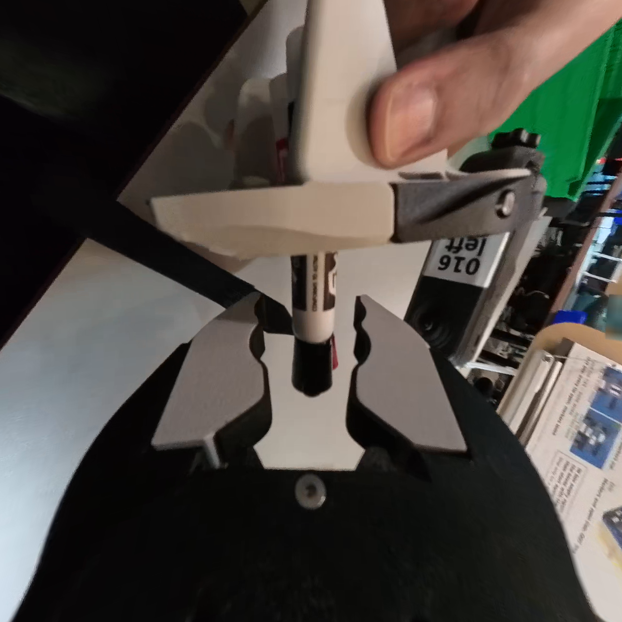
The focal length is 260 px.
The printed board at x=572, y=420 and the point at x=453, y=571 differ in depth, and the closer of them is the point at x=453, y=571.
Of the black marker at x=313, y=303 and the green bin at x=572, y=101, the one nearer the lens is the black marker.
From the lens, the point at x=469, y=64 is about 6 centimeters away.
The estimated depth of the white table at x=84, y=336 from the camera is 14 centimeters.
